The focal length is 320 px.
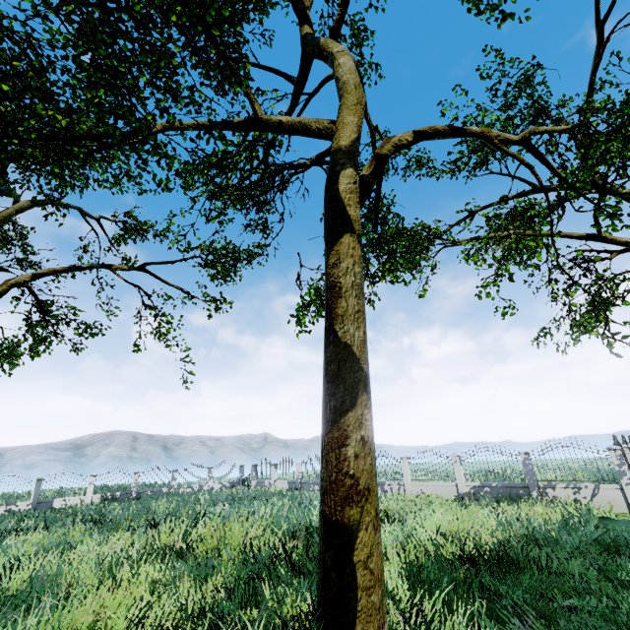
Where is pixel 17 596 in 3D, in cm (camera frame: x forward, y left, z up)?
(666, 630, -594)

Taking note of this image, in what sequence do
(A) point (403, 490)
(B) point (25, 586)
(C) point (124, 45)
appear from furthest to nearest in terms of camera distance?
(A) point (403, 490) > (B) point (25, 586) > (C) point (124, 45)

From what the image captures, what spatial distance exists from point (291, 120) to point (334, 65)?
1776mm

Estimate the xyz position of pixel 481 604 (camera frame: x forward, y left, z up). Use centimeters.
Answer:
(525, -278, -483)

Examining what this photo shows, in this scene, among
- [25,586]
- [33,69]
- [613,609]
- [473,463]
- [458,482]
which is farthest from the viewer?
[473,463]

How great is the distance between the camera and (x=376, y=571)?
4176mm

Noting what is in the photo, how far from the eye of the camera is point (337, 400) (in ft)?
15.9

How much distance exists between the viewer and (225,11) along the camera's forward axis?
6.89 m

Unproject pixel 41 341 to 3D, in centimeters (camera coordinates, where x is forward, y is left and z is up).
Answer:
(2328, 2019, -193)

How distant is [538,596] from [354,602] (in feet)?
13.1

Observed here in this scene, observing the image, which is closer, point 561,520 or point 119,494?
point 561,520

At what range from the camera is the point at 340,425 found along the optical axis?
4.70 m

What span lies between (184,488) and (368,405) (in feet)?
89.1

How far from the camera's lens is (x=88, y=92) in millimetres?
6738

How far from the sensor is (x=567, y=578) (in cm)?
590

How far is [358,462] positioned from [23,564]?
10.3 meters

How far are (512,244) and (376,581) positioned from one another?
13629mm

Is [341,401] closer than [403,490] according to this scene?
Yes

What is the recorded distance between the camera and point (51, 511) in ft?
63.5

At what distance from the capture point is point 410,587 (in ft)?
19.9

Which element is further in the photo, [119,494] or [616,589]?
[119,494]

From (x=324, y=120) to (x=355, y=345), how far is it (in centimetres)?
596

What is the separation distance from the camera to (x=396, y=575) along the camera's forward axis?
5992 mm
